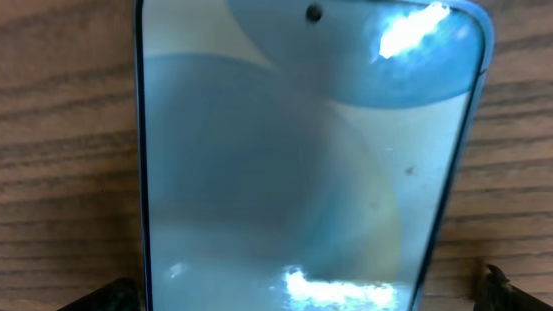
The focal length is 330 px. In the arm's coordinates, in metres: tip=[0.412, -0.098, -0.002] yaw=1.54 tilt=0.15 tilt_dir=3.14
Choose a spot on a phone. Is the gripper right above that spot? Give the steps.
Phone: pixel (307, 96)
Going straight down, the gripper lands at: (294, 295)
Gap right in the picture ≈ 0.002 m
Gap up in the picture ≈ 0.057 m
Picture right, in the arm's axes = (cos(yaw), sin(yaw)) = (cos(1.54), sin(1.54)) = (0.031, 1.000)
Picture up, in the arm's axes = (-sin(yaw), cos(yaw)) = (-1.000, 0.031)
Move = gap right × picture right + gap up × picture up = 0.002 × (0.031, 1.000) + 0.057 × (-1.000, 0.031) = (-0.057, 0.004) m
Target = tip + move = (0.412, -0.098) + (-0.057, 0.004) = (0.355, -0.094) m
Length of the move = √((-0.057)² + 0.004²) = 0.057 m
Lined up (within 0.02 m)? 0.057 ≥ 0.02, so no
